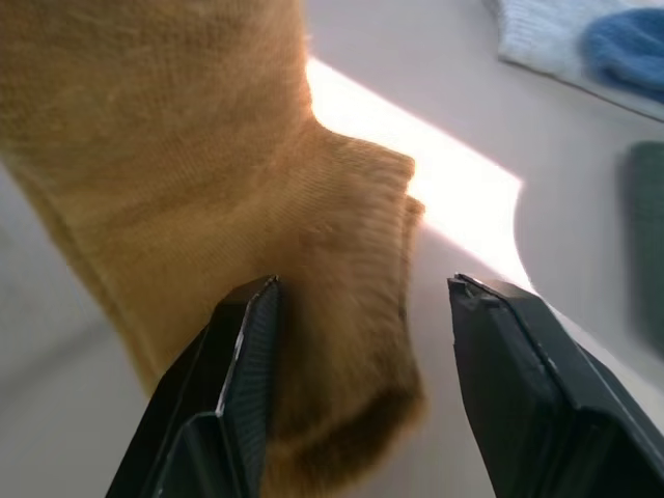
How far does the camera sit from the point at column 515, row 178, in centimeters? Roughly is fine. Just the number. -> 16
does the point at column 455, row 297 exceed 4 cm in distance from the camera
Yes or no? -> Yes.
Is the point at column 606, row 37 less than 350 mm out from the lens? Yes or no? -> Yes.
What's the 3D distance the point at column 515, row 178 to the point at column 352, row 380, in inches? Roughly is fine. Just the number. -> 5
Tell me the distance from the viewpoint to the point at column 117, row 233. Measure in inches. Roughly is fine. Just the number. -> 4
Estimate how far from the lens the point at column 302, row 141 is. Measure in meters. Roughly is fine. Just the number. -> 0.11
